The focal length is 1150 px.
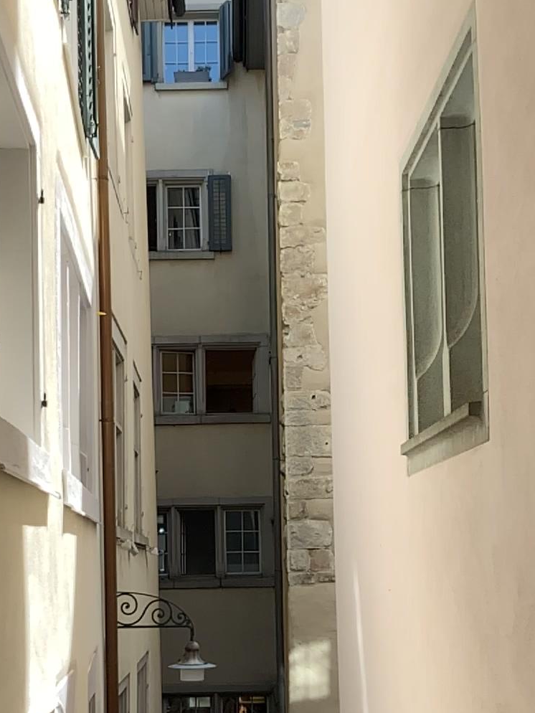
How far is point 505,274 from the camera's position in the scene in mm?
3489

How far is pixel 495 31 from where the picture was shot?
11.6ft

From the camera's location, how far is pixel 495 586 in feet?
11.8

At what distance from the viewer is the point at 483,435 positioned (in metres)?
3.79

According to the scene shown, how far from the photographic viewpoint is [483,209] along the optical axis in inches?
148
